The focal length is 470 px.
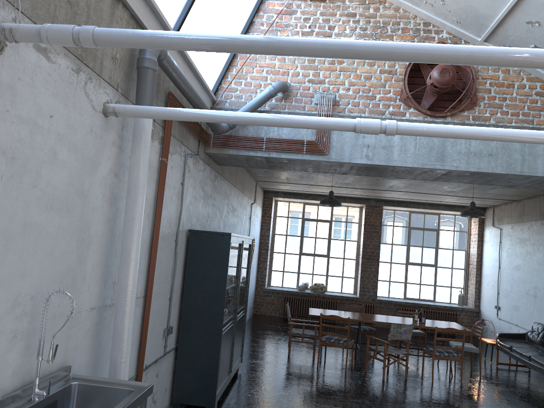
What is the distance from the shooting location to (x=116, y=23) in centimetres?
365

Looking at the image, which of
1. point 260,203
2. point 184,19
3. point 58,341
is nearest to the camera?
point 58,341

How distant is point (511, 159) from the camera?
639 cm

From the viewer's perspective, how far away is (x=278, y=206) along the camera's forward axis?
51.8 ft

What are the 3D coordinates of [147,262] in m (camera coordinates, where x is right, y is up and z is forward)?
(-1.26, -0.59, 4.78)

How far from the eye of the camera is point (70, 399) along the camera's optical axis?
3128mm

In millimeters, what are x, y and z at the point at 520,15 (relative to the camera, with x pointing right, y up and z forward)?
(2990, 2262, 5660)

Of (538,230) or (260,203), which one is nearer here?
(538,230)

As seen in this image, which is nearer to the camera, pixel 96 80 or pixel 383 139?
pixel 96 80

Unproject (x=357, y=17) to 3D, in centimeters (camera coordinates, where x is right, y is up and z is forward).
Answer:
(125, 271, 687)

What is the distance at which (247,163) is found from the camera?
24.2ft

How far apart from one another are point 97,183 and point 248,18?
171 inches

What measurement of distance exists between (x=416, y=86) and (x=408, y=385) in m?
4.98

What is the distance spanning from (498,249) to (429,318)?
286 cm

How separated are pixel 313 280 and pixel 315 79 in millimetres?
9676

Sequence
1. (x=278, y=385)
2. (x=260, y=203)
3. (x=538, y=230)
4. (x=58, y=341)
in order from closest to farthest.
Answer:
1. (x=58, y=341)
2. (x=278, y=385)
3. (x=538, y=230)
4. (x=260, y=203)

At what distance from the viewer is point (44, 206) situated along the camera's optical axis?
2.88 m

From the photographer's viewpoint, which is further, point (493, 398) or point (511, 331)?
point (511, 331)

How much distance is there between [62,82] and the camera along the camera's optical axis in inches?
117

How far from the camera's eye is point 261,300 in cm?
1476

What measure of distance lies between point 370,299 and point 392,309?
0.74 metres

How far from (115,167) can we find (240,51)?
2033 millimetres

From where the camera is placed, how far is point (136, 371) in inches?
186
